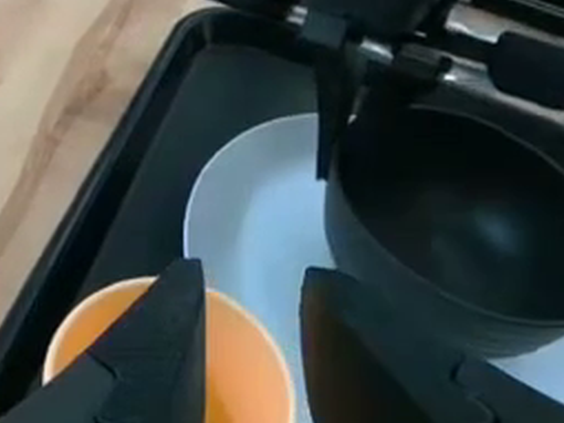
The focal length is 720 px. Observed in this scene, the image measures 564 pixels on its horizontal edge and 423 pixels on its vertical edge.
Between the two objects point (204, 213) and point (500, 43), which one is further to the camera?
point (204, 213)

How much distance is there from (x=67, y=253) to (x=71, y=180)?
0.219 feet

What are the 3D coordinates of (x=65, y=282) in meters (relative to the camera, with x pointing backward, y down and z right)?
(-0.358, 0.036, -0.111)

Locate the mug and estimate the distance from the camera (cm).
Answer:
[248, 413], 26.5 cm

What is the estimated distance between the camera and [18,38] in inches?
19.00

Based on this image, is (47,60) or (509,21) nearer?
(47,60)

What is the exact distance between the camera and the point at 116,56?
1.657 feet

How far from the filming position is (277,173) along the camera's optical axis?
17.61 inches

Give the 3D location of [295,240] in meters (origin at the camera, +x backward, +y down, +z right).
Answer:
(-0.430, 0.016, 0.006)

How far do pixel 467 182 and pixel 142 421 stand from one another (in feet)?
1.220

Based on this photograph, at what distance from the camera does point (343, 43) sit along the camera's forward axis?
0.339 meters

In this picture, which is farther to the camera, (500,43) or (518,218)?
(518,218)

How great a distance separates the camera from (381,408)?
7.4 cm

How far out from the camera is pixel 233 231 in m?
0.410

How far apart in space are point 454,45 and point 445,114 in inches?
2.25

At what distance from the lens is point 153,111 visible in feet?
1.503

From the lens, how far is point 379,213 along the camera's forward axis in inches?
15.77

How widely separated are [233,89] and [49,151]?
15.2 centimetres
